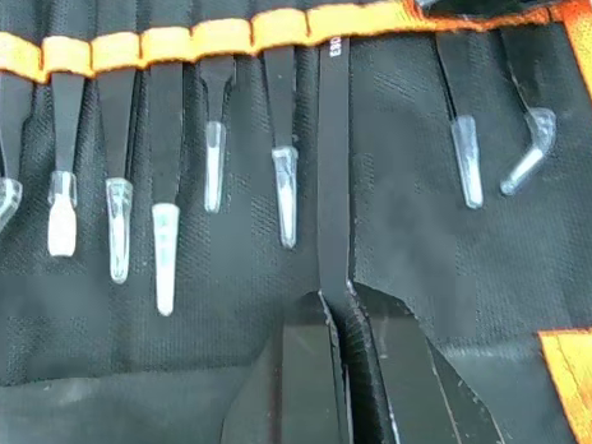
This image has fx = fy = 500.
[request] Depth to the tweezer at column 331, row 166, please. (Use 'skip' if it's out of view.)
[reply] 127 mm
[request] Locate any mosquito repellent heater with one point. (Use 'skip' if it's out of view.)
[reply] skip
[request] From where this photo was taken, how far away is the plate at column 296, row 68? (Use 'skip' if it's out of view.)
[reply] skip
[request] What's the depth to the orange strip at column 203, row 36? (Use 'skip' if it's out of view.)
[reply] 139 mm
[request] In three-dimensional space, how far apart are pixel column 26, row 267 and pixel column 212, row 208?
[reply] 48 mm
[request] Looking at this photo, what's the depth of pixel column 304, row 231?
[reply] 124 mm
